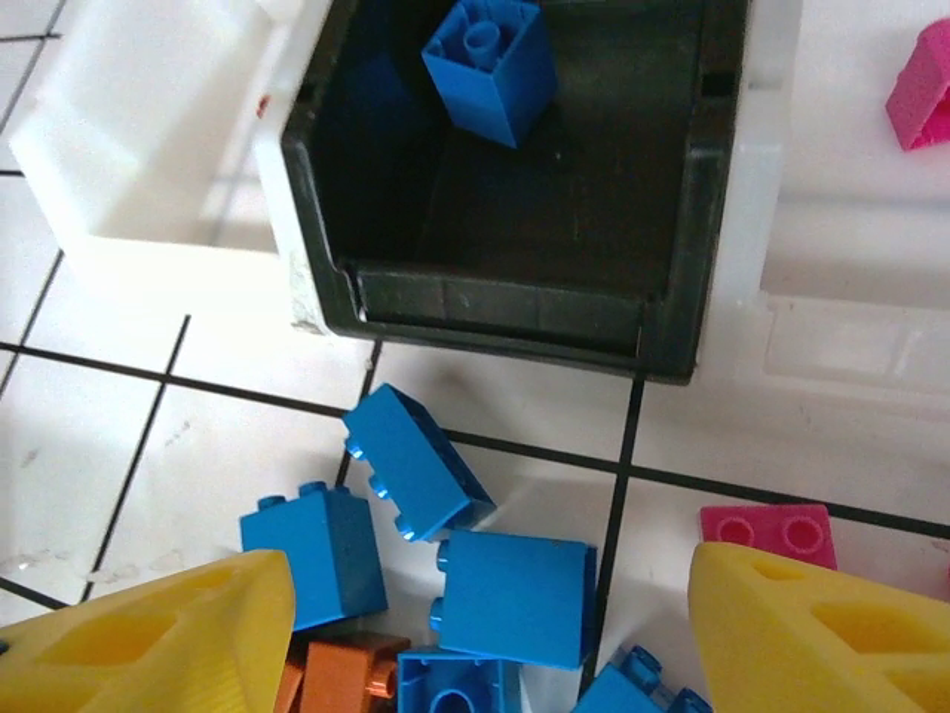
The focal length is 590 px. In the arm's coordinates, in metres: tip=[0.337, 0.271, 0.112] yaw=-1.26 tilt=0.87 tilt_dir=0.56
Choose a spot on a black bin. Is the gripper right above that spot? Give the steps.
Black bin: pixel (492, 314)
Where the gripper would land: (563, 583)
Error right in the image ≈ -0.014 m
Error up in the image ≈ 0.077 m
Image right, in the arm's axes = (cos(yaw), sin(yaw)) = (cos(-1.26), sin(-1.26)) = (0.306, -0.952)
Image up, in the arm's axes = (-sin(yaw), cos(yaw)) = (0.952, 0.306)
Move = error right × image right + error up × image up = -0.014 × (0.306, -0.952) + 0.077 × (0.952, 0.306) = (0.069, 0.037) m
Target = tip + move = (0.337, 0.271) + (0.069, 0.037) = (0.406, 0.308) m
Length of the move = √(0.069² + 0.037²) = 0.078 m
Lined up (within 0.02 m)? 0.078 ≥ 0.02, so no
